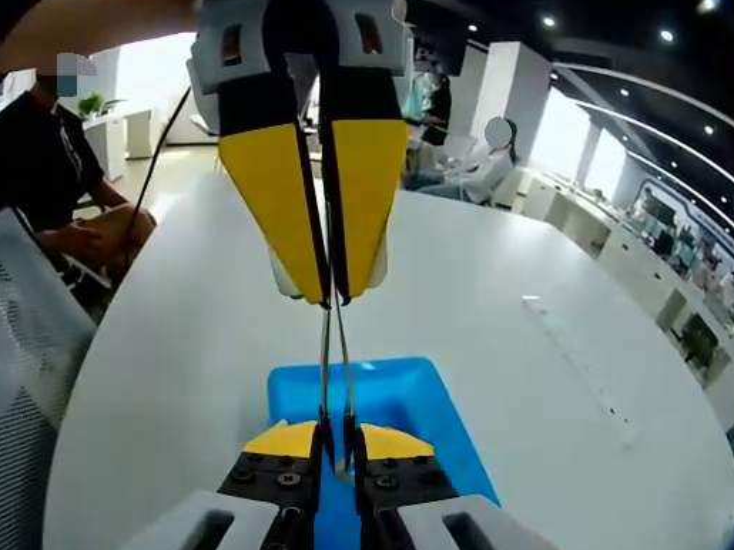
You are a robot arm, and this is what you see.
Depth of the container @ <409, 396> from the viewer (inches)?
8.9 inches
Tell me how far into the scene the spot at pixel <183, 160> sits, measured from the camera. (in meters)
2.924 meters
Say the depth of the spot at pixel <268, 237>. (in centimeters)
6.7 centimeters
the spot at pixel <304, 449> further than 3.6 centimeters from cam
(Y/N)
Y
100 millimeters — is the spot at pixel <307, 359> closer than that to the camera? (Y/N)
N
